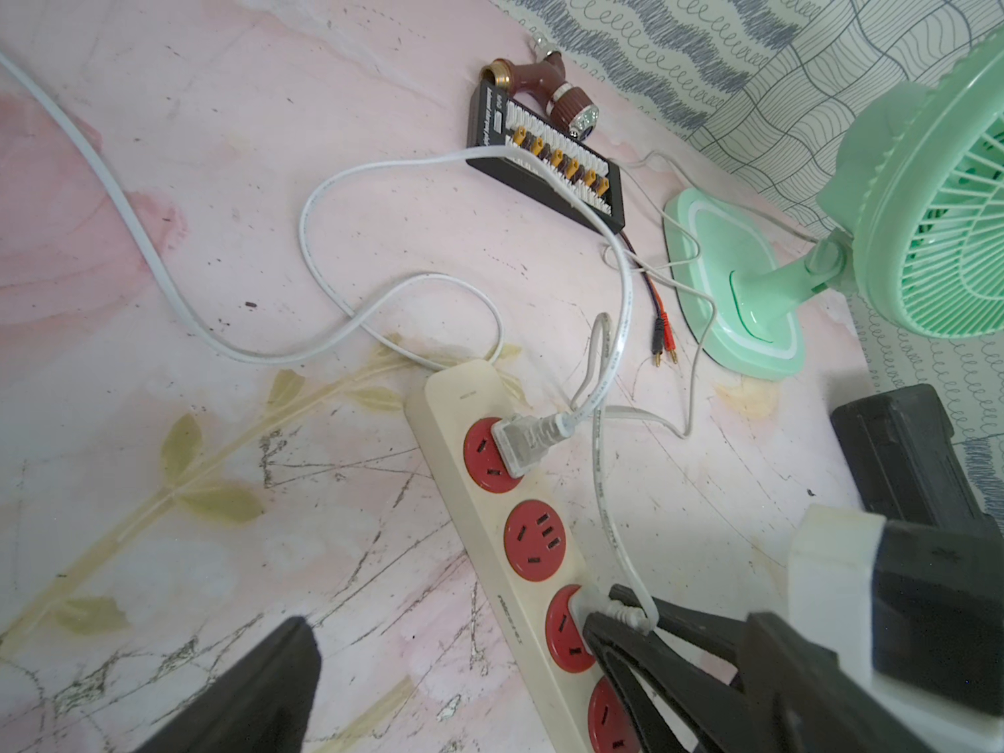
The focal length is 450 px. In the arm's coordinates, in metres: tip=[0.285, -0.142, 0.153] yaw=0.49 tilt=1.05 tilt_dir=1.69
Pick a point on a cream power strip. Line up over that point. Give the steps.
Cream power strip: pixel (506, 515)
Going straight down, the gripper lands at: (366, 637)
Offset right in the picture ≈ 0.053 m
Offset up in the picture ≈ 0.050 m
Picture right, in the arm's axes = (cos(yaw), sin(yaw)) = (cos(0.49), sin(0.49)) = (0.882, 0.471)
Picture up, in the arm's axes = (-sin(yaw), cos(yaw)) = (-0.471, 0.882)
Move = offset right * picture right + offset up * picture up = 0.053 * (0.882, 0.471) + 0.050 * (-0.471, 0.882) = (0.023, 0.069) m
New position = tip + move = (0.285, -0.142) + (0.023, 0.069) = (0.308, -0.073) m
Length of the move = sqrt(0.023^2 + 0.069^2) = 0.073 m
Lined up to begin with (within 0.02 m)? 0.073 >= 0.02, so no
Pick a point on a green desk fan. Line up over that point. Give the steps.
Green desk fan: pixel (1001, 186)
Going straight down, the gripper lands at: (366, 637)
Offset right in the picture ≈ 0.282 m
Offset up in the picture ≈ 0.220 m
Picture right, in the arm's axes = (cos(yaw), sin(yaw)) = (cos(0.49), sin(0.49)) = (0.882, 0.471)
Picture up, in the arm's axes = (-sin(yaw), cos(yaw)) = (-0.471, 0.882)
Move = offset right * picture right + offset up * picture up = 0.282 * (0.882, 0.471) + 0.220 * (-0.471, 0.882) = (0.145, 0.327) m
New position = tip + move = (0.285, -0.142) + (0.145, 0.327) = (0.430, 0.185) m
Length of the move = sqrt(0.145^2 + 0.327^2) = 0.358 m
Lined up to begin with (within 0.02 m)? 0.358 >= 0.02, so no
